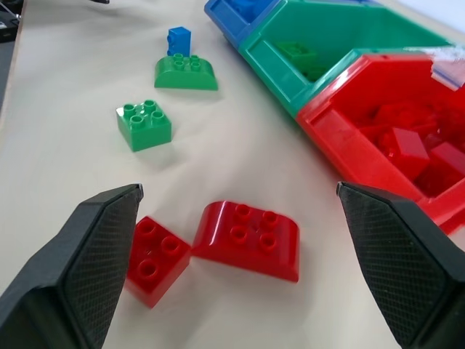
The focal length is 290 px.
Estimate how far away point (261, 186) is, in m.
0.201
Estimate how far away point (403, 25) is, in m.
0.310
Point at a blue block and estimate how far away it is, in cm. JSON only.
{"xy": [178, 38], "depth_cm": 29.6}
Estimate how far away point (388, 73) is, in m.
0.216
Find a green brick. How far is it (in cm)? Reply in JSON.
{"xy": [144, 125], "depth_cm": 20.3}
